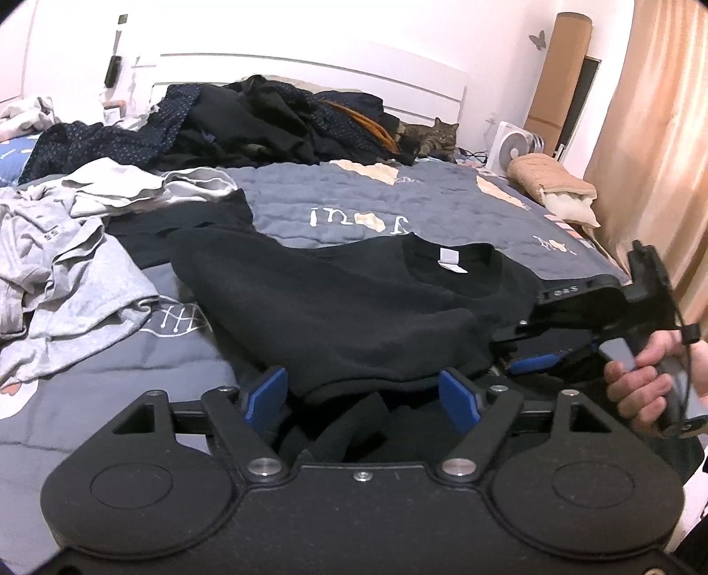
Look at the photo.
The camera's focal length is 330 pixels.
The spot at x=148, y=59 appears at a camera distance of 114 centimeters.
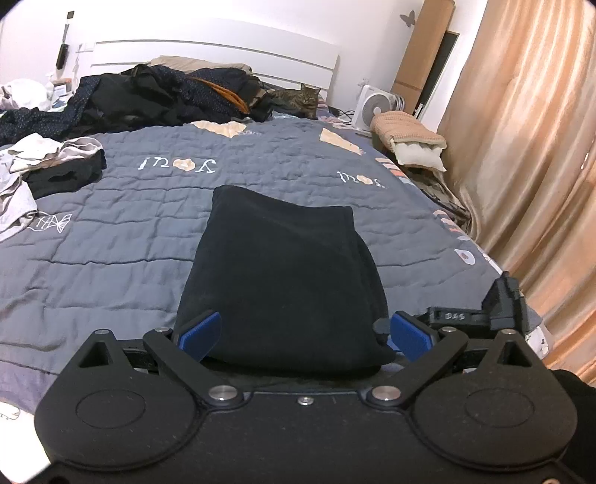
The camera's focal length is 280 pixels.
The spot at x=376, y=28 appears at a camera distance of 159 centimeters.
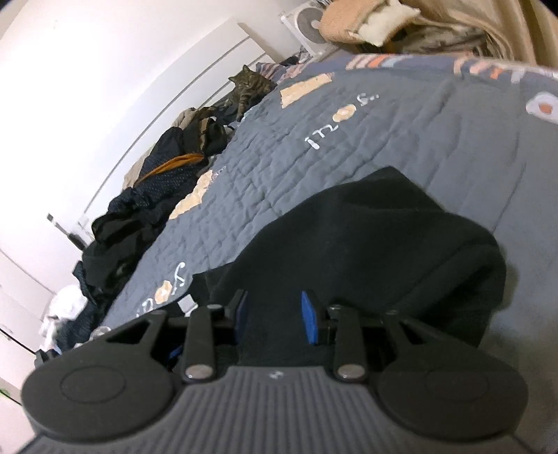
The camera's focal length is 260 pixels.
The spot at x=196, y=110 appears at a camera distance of 135 centimeters.
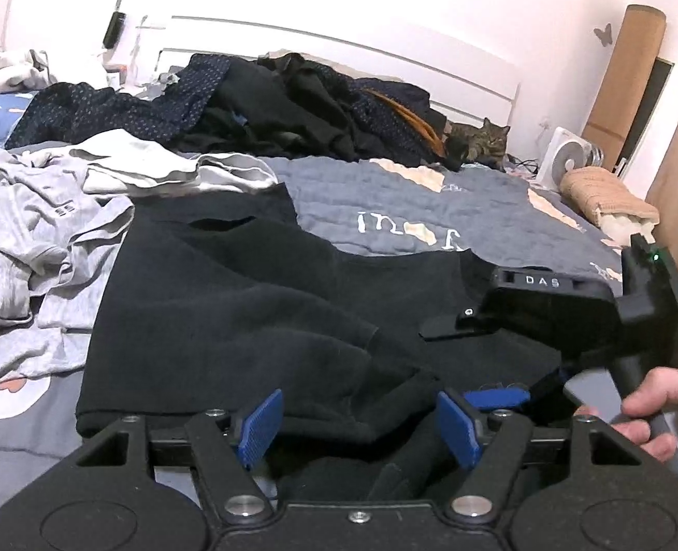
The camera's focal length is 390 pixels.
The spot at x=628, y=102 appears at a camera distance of 147 centimeters.
